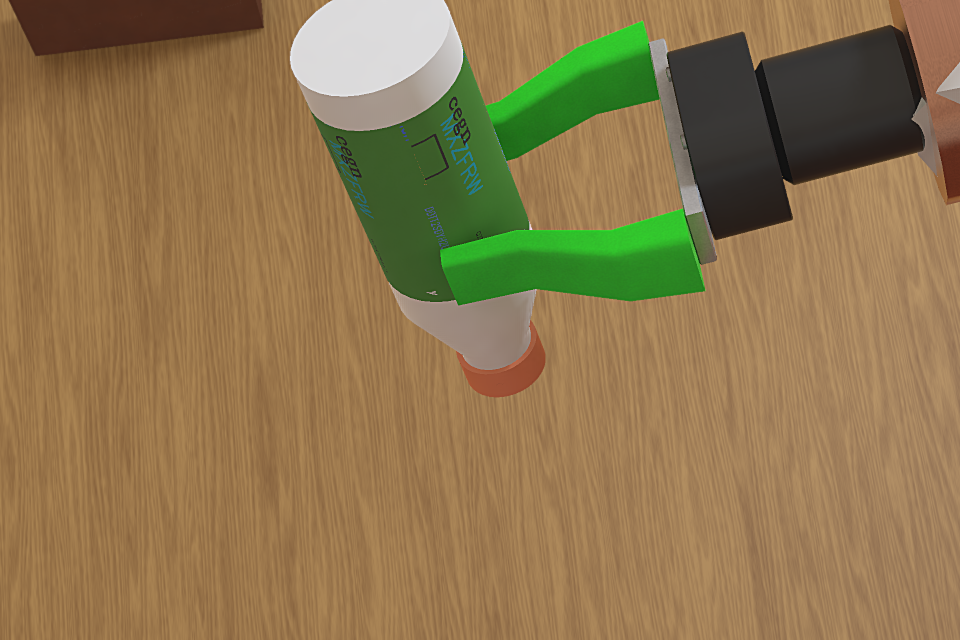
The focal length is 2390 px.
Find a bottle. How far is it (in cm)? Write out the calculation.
Position in the image: (420, 170)
Edge pixels: (361, 221), (507, 164)
Span in pixels = √((507 − 361)² + (221 − 164)²) = 157 px
Real span ≈ 5.2 cm
Depth = focal length × real span / span in pixels = 2390 × 5.2 / 157 = 79.2 cm
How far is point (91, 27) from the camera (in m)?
2.021
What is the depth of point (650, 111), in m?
2.010
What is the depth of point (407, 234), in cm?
77.9
